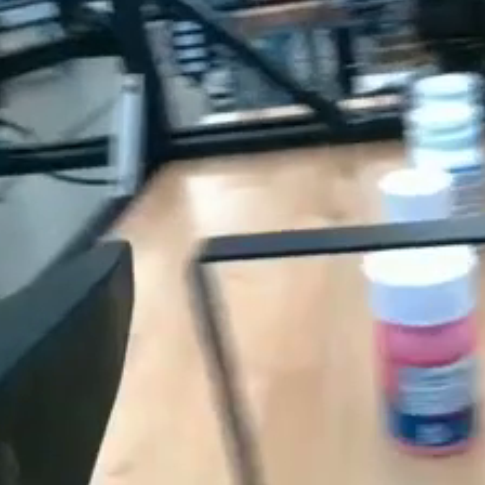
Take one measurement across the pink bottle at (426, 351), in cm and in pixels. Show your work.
True size ≈ 3.6 cm
Edges: (379, 355), (474, 348)
Apparent size = √((474 − 379)² + (355 − 348)²) = 95 px
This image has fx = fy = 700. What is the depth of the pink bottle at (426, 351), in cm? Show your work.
Depth = focal length × true size / apparent size = 700 × 3.6 / 95 = 26.5 cm
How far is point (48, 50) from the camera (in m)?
0.908
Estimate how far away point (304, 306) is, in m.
0.493
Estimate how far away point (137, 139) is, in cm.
80.1
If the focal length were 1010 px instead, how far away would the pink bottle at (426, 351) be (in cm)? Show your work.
Depth = focal length × true size / apparent size = 1010 × 3.6 / 95 = 38.3 cm
